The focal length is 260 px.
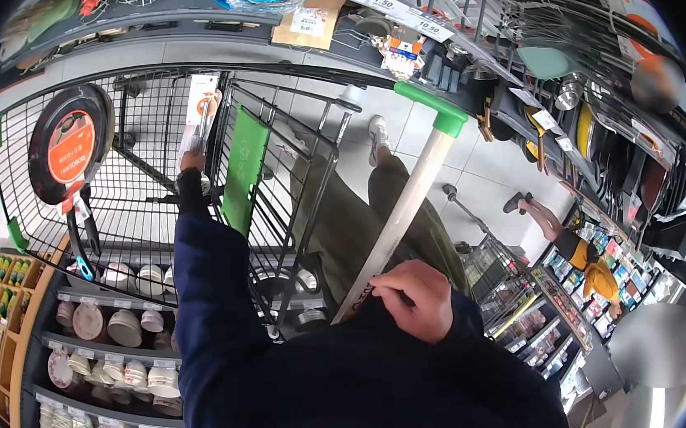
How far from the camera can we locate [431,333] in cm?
25.9

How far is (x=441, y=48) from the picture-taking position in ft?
3.024

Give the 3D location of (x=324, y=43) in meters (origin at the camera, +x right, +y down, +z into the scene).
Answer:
(-0.060, -0.624, 0.772)

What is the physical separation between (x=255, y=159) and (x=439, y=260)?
0.460 meters

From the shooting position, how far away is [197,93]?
0.527 metres

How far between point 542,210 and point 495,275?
5.243 feet

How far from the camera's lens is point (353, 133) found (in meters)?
1.255

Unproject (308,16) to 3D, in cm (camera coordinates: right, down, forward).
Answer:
(-11.3, -70.2, 68.9)

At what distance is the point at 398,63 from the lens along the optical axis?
899 millimetres

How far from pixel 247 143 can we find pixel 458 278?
1.786 feet

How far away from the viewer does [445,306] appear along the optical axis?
24.6 centimetres

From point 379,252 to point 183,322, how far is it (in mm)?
267

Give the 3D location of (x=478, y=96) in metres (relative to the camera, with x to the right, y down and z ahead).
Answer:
(0.733, -0.647, 1.135)

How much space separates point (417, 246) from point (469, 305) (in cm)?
19.0

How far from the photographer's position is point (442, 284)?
0.254m

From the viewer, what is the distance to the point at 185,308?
252mm

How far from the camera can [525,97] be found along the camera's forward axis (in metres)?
0.395
